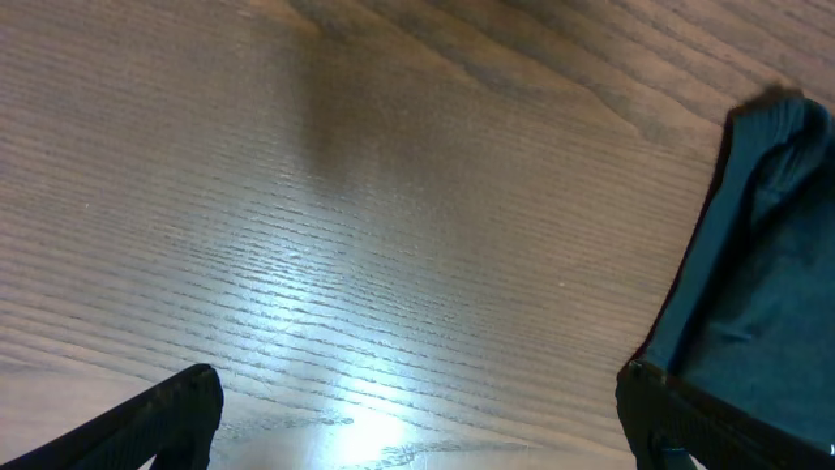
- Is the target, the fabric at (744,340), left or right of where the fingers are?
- right
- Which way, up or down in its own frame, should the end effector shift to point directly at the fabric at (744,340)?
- down
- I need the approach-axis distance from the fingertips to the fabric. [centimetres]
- 12.5 cm
